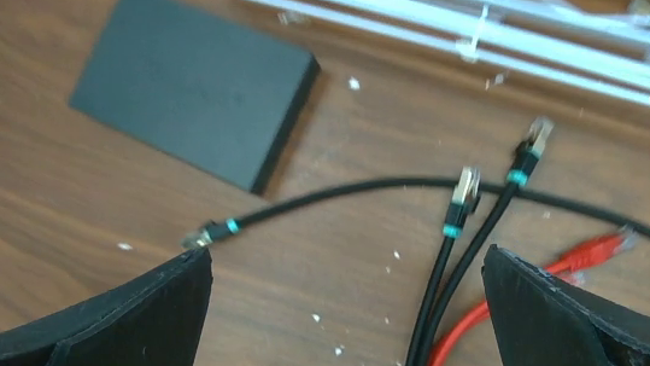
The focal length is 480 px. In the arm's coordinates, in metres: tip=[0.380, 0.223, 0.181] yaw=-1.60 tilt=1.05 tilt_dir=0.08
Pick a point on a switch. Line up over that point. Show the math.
Switch: pixel (194, 88)
Going straight down, the gripper lands at: (393, 266)
Gap right in the image: about -0.132 m
Gap up in the image: about 0.118 m
Image right, in the arm's axes = (cos(yaw), sin(yaw)) = (cos(-1.60), sin(-1.60)) = (-0.029, -1.000)
Image up, in the arm's axes = (-sin(yaw), cos(yaw)) = (1.000, -0.029)
Move = gap right * image right + gap up * image up = -0.132 * (-0.029, -1.000) + 0.118 * (1.000, -0.029) = (0.122, 0.129) m
Target = tip + move = (0.380, 0.223) + (0.122, 0.129) = (0.502, 0.352) m
Length of the move = sqrt(0.122^2 + 0.129^2) = 0.178 m
Lined up before the move (within 0.02 m)? 0.178 >= 0.02, so no
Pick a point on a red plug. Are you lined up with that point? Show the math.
Red plug: pixel (605, 248)
Going straight down, the gripper lands at: (393, 266)
Gap right in the image: about 0.126 m
Gap up in the image: about 0.010 m
Image right, in the arm's axes = (cos(yaw), sin(yaw)) = (cos(-1.60), sin(-1.60)) = (-0.029, -1.000)
Image up, in the arm's axes = (-sin(yaw), cos(yaw)) = (1.000, -0.029)
Move = gap right * image right + gap up * image up = 0.126 * (-0.029, -1.000) + 0.010 * (1.000, -0.029) = (0.006, -0.126) m
Target = tip + move = (0.380, 0.223) + (0.006, -0.126) = (0.386, 0.097) m
Length of the move = sqrt(0.006^2 + (-0.126)^2) = 0.126 m
Lined up (within 0.02 m)? 0.126 >= 0.02, so no
